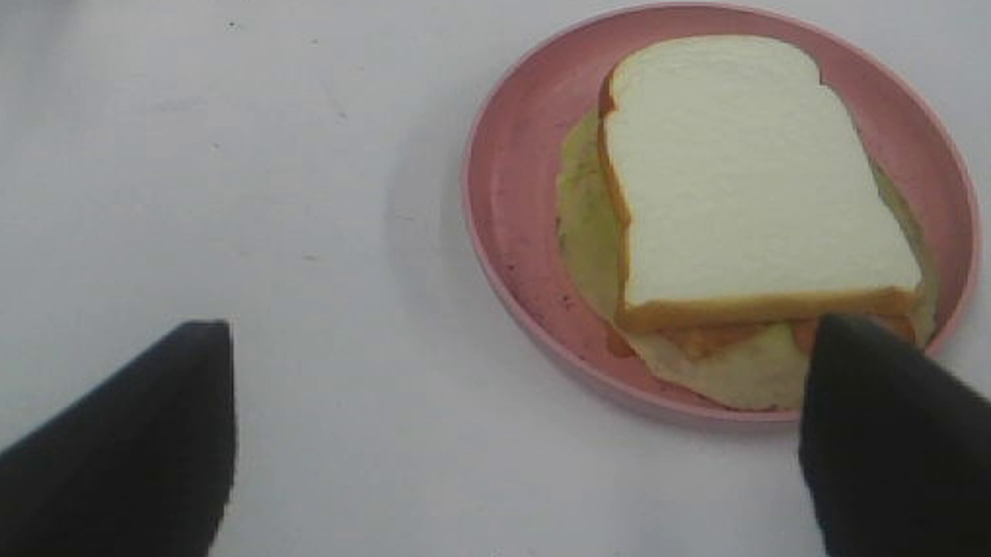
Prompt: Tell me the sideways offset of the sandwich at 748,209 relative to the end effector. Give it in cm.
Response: Right: 9.2 cm

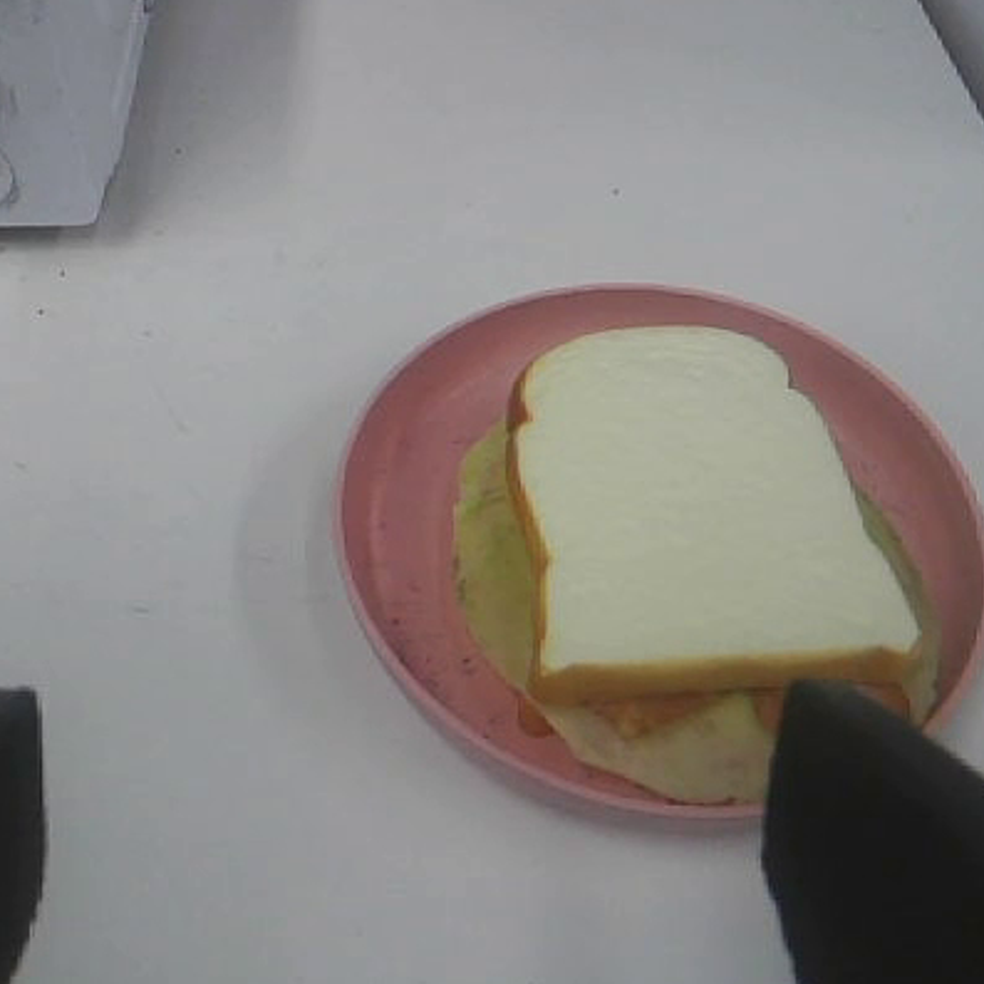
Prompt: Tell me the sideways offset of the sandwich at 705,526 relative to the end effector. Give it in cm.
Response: Right: 9.5 cm

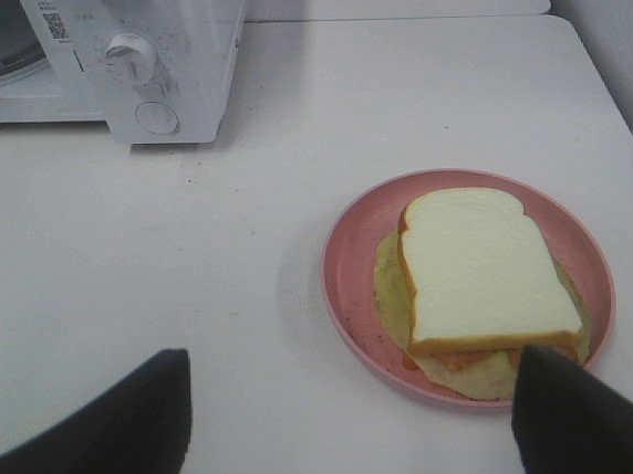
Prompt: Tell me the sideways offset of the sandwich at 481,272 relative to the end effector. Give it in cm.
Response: Right: 9.3 cm

